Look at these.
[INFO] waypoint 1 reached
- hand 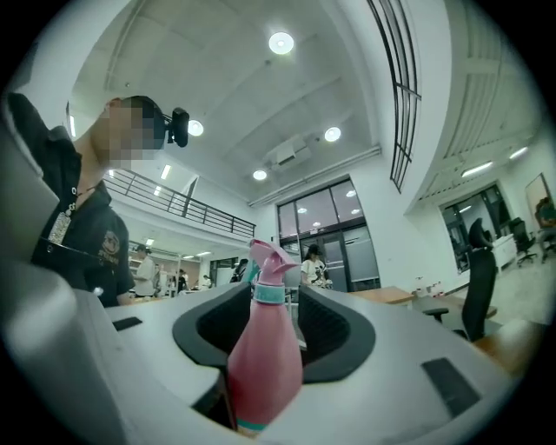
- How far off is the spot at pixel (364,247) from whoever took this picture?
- ~361 cm.
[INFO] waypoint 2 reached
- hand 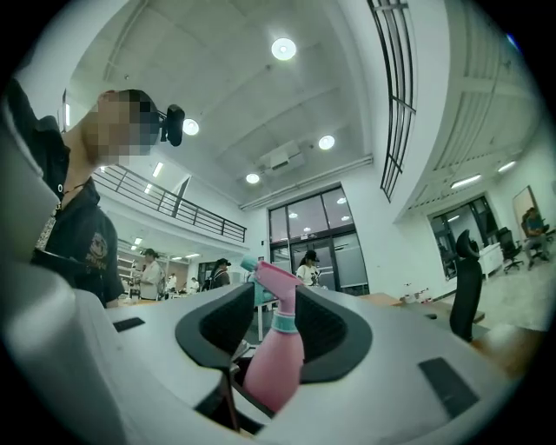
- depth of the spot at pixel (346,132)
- ~348 cm.
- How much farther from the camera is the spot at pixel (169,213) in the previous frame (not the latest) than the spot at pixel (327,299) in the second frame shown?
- 308 cm.
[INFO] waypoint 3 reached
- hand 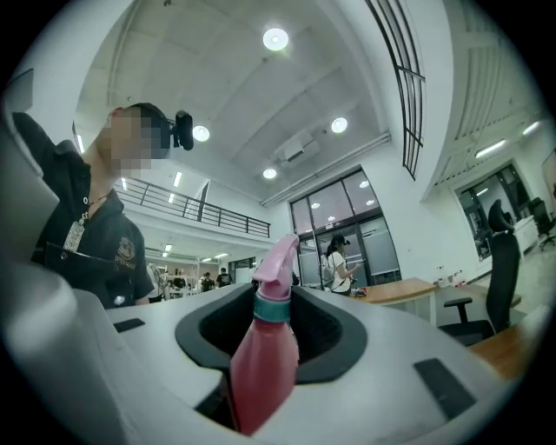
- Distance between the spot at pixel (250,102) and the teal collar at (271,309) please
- ~433 cm.
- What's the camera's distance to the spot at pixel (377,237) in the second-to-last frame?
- ~322 cm.
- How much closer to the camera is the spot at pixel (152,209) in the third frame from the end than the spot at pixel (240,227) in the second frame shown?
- 271 cm.
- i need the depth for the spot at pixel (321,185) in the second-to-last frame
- ~474 cm.
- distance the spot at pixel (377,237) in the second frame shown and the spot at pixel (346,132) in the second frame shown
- ~343 cm.
